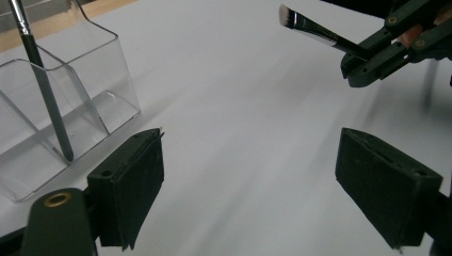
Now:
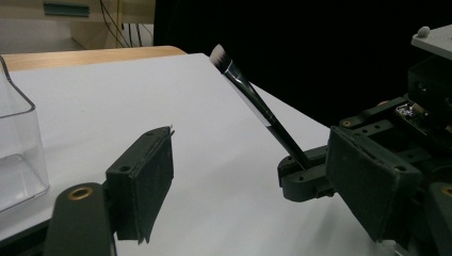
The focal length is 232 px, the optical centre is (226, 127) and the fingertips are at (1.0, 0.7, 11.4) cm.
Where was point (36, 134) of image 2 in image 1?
[123, 63]
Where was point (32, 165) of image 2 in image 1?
[122, 96]
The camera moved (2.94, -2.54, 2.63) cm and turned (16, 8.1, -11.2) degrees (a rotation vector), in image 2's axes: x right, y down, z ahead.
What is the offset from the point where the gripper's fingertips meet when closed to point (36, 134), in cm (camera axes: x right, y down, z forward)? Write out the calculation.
In image 1: (123, 63)
Lens distortion: small
Without the rotation = (123, 63) rotated by (-16, -8.1, 11.2) degrees = (96, 105)
Disparity in x = 96 - 36 = 60 px
Pixels from centre = 96 - 226 = -130 px
Depth = (focal length · move right - pixels from centre · move ahead) / disparity = (232 · 2.94 - (-130) · 2.63) / 60 = (682.08 - (-341.9)) / 60 = 1023.98 / 60 = 17.1 cm
Right of the camera ≈ -14.2 cm
Down from the camera ≈ 0.5 cm
Offset = (right, down, depth) - fingertips = (-14.2, 0.5, 17.1) - (1.0, 0.7, 11.4) = (-15.2, -0.2, 5.7) cm
Would the fingertips close on that exact spot? no
